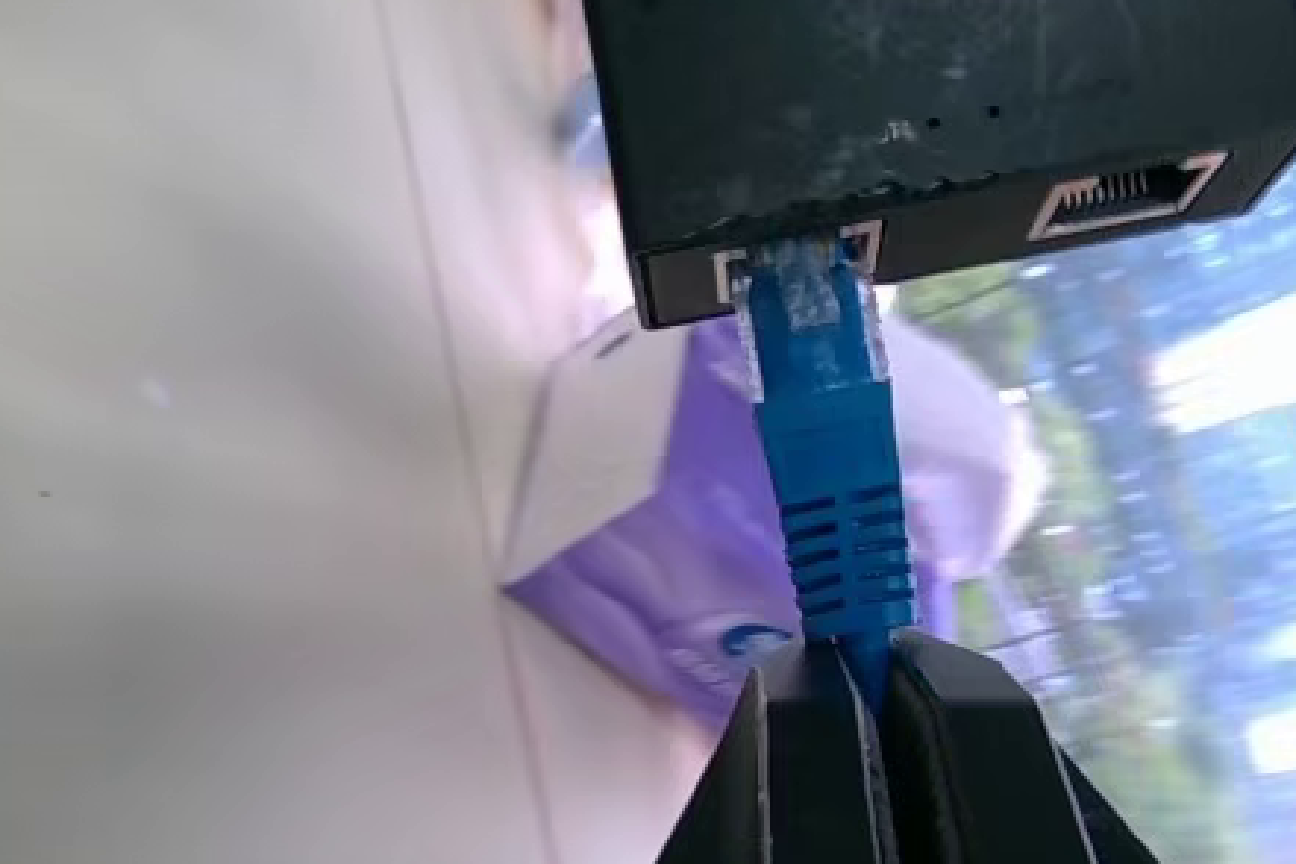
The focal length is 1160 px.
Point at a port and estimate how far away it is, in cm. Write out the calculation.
Pixel: (1156, 192)
Edge pixels: (1040, 214), (1210, 181)
Span in the image = √((1210 - 1040)² + (214 - 181)²) = 173 px
True span ≈ 1.3 cm
Depth = focal length · true span / span in the image = 1160 · 1.3 / 173 = 8.7 cm
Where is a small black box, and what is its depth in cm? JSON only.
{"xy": [985, 74], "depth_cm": 8.6}
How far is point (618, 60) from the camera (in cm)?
8.9
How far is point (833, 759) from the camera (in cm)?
7.5
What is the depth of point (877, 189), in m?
0.09
